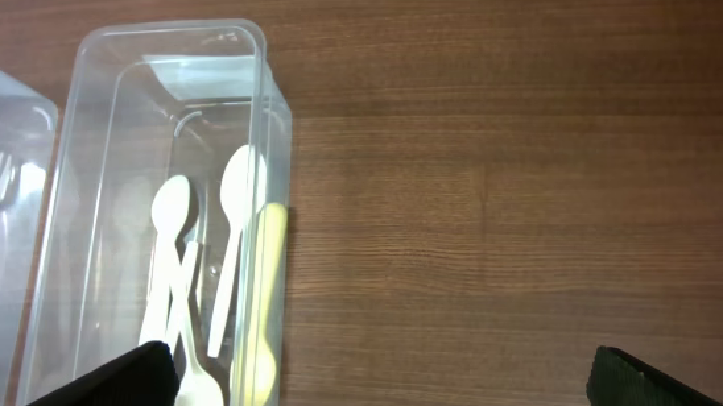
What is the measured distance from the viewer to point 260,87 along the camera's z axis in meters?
0.28

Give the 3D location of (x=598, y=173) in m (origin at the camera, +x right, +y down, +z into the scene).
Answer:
(0.189, -0.024, 0.331)

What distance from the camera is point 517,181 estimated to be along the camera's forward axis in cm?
33.8

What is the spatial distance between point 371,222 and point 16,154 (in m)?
0.33

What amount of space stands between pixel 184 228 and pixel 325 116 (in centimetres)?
15.1

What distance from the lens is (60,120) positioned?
40.6 cm

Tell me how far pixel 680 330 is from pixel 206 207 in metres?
0.38

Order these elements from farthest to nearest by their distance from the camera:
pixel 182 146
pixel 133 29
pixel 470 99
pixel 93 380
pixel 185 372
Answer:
1. pixel 182 146
2. pixel 470 99
3. pixel 185 372
4. pixel 133 29
5. pixel 93 380

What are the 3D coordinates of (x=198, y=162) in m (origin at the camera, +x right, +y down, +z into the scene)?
(-0.141, -0.035, 0.378)

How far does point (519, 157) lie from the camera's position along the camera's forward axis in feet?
1.12

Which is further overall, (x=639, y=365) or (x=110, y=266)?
(x=110, y=266)

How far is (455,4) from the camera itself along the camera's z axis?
1.254 feet

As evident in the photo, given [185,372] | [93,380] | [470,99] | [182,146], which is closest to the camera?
[93,380]

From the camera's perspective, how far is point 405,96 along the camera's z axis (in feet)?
1.21

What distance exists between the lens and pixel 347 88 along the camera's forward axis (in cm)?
37.6

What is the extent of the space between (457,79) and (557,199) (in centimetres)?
13.1

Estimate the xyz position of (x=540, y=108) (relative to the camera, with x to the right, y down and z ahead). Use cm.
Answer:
(14.9, -7.9, 34.9)

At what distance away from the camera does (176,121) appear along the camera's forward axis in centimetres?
38.8

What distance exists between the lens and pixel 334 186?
35.7 cm

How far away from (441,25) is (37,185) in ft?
1.27

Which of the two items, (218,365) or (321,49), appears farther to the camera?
(321,49)

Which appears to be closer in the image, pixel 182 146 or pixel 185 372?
pixel 185 372

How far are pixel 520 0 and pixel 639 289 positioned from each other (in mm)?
263
